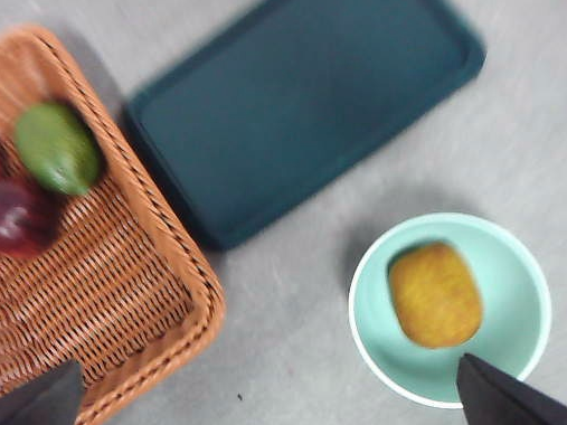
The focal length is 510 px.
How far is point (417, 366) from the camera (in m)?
0.357
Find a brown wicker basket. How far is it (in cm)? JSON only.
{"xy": [117, 304], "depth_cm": 41.0}
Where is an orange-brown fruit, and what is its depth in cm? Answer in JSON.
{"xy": [434, 295], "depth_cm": 33.3}
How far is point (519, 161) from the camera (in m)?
0.378
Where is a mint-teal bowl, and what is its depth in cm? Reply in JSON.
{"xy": [519, 274], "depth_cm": 33.8}
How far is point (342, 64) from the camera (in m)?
0.410
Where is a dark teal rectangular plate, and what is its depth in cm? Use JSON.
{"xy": [309, 104], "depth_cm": 41.0}
